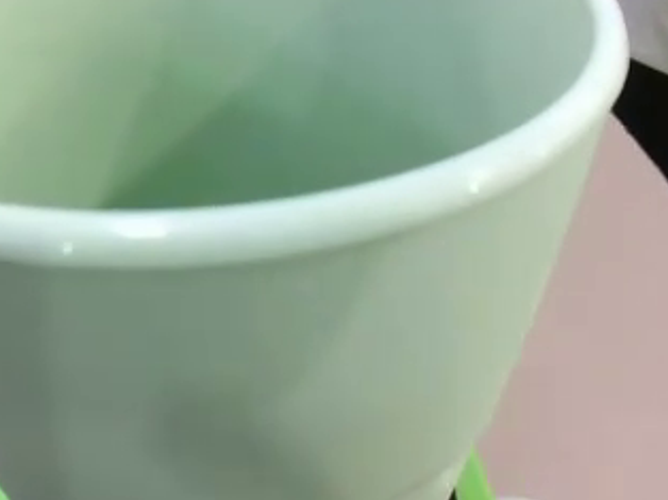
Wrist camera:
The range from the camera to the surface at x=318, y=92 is 11.6 cm.
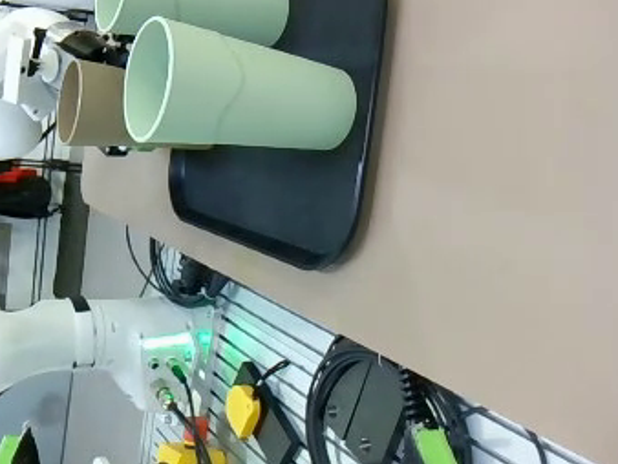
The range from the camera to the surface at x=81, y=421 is 411.0 cm.
